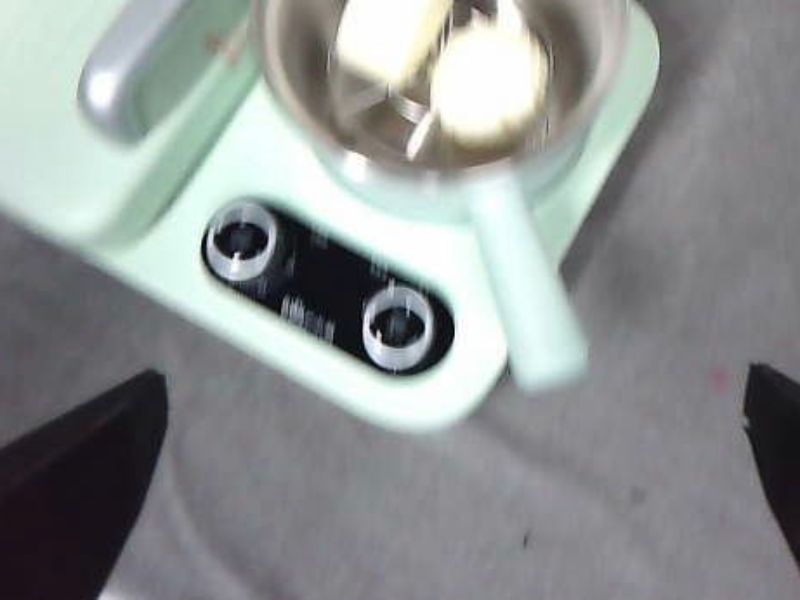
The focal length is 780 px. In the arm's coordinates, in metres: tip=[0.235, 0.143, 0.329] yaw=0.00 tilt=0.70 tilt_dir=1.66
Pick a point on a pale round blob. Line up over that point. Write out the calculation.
Pale round blob: at (493, 70)
Going straight down, the gripper lands at: (495, 448)
Offset right in the image: about 0.003 m
Offset up in the image: about 0.153 m
Image right, in the arm's axes = (cos(yaw), sin(yaw)) = (cos(0.00), sin(0.00)) = (1.000, 0.000)
Image up, in the arm's axes = (-sin(yaw), cos(yaw)) = (0.000, 1.000)
Move = offset right * image right + offset up * image up = 0.003 * (1.000, 0.000) + 0.153 * (0.000, 1.000) = (0.003, 0.153) m
Target = tip + move = (0.235, 0.143) + (0.003, 0.153) = (0.238, 0.296) m
Length of the move = sqrt(0.003^2 + 0.153^2) = 0.153 m
Lined up already (within 0.02 m)? 0.153 >= 0.02, so no
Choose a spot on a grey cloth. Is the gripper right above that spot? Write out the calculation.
Grey cloth: at (793, 217)
Going straight down, the gripper lands at: (495, 448)
Offset right in the image: about 0.168 m
Offset up in the image: about 0.126 m
Image right, in the arm's axes = (cos(yaw), sin(yaw)) = (cos(0.00), sin(0.00)) = (1.000, 0.000)
Image up, in the arm's axes = (-sin(yaw), cos(yaw)) = (0.000, 1.000)
Move = offset right * image right + offset up * image up = 0.168 * (1.000, 0.000) + 0.126 * (0.000, 1.000) = (0.168, 0.126) m
Target = tip + move = (0.235, 0.143) + (0.168, 0.126) = (0.403, 0.269) m
Length of the move = sqrt(0.168^2 + 0.126^2) = 0.210 m
Lined up (within 0.02 m)? 0.210 >= 0.02, so no
